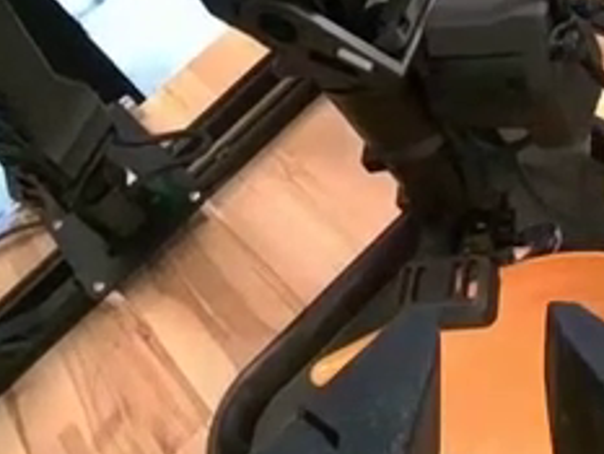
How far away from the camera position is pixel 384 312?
0.588m

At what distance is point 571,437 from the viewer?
0.090m

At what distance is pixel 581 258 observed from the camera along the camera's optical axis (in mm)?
496

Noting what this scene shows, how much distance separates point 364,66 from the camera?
1.175ft

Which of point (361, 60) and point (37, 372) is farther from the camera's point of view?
point (37, 372)

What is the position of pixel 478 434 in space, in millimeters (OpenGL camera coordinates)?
(106, -124, -497)

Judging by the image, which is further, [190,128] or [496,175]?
[190,128]

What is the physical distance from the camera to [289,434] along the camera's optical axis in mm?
71

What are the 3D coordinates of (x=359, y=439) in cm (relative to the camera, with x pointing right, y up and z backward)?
(0.5, -1.7, -6.9)

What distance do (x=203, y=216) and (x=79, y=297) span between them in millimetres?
122

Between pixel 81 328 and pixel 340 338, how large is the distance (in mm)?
253

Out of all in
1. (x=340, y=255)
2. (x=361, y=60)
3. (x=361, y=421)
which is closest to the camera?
(x=361, y=421)

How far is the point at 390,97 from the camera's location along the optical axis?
393 mm

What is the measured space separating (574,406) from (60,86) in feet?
1.916

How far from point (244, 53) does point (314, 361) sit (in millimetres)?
373

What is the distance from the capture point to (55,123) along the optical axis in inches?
24.81

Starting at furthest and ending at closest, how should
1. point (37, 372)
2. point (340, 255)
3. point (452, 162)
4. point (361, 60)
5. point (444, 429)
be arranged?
point (37, 372)
point (340, 255)
point (444, 429)
point (452, 162)
point (361, 60)

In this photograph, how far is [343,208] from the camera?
66.4 centimetres

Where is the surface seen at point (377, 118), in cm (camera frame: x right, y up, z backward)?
(3.8, 5.3, -40.6)

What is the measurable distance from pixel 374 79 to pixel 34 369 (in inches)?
19.02

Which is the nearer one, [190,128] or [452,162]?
[452,162]

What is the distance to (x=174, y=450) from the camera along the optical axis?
2.017 ft

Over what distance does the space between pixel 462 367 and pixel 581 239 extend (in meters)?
0.117
